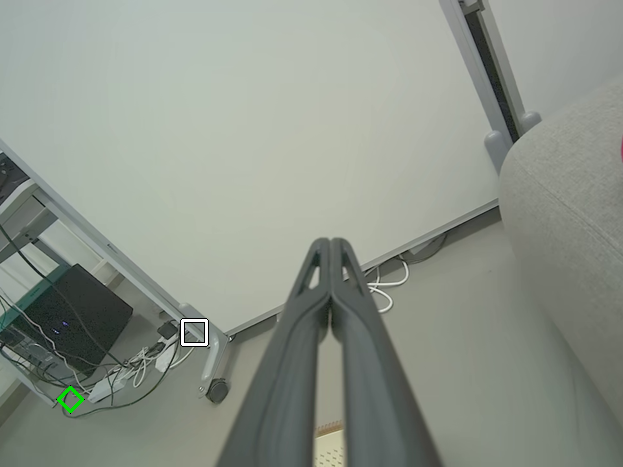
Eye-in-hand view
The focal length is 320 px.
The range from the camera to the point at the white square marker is 118.8 cm.
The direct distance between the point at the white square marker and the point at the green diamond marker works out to 105.2 cm.
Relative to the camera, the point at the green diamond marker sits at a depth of 165.1 cm.
